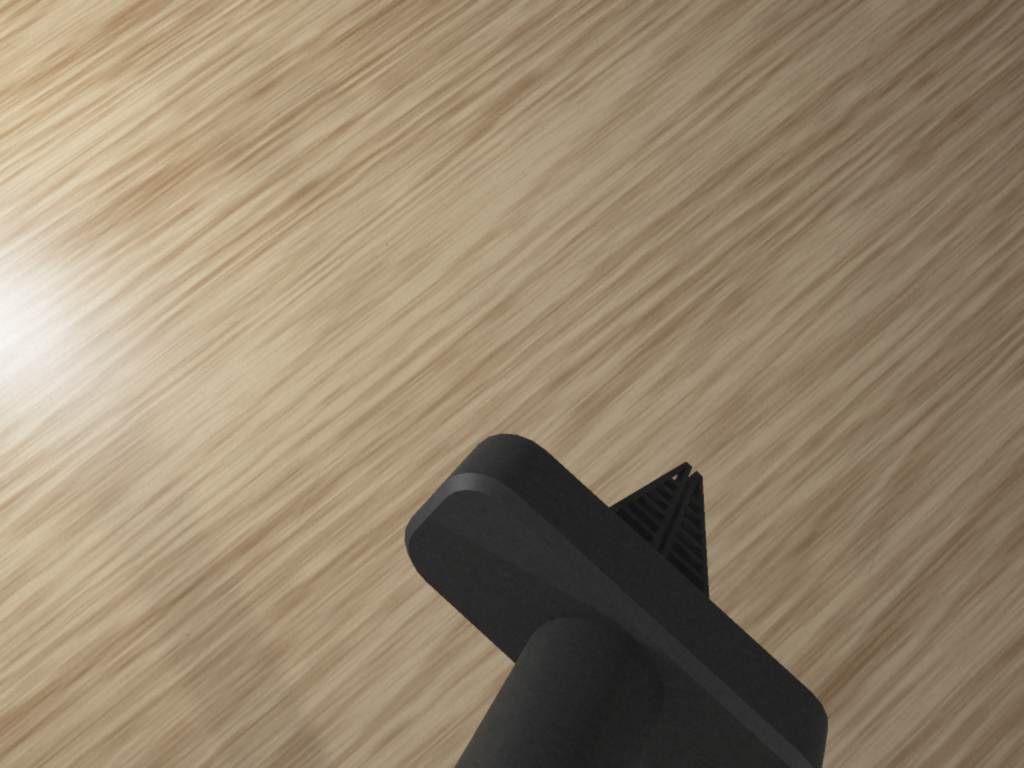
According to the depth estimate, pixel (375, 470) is 52 cm from the camera.
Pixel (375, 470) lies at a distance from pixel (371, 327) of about 9 cm.
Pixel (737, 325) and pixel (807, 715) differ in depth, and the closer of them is pixel (807, 715).
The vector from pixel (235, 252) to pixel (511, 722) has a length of 43 cm.
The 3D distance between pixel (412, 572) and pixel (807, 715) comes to 30 cm.
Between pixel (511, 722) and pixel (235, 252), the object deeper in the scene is pixel (235, 252).
